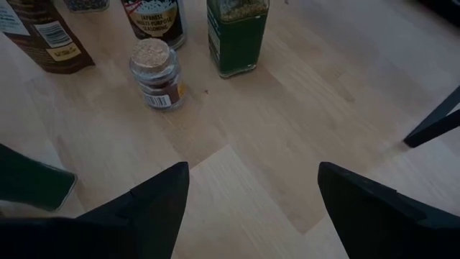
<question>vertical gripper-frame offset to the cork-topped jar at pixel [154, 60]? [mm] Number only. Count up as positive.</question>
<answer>+43</answer>
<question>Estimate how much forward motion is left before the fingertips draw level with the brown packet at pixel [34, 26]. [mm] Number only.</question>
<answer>116</answer>
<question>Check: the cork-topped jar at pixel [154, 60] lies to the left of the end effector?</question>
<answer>Yep</answer>
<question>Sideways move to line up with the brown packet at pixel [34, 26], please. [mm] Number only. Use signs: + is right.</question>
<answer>-178</answer>
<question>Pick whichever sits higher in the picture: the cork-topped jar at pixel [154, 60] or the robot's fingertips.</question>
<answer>The cork-topped jar at pixel [154, 60]</answer>
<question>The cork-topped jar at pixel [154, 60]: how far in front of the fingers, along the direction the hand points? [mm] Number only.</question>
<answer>94</answer>
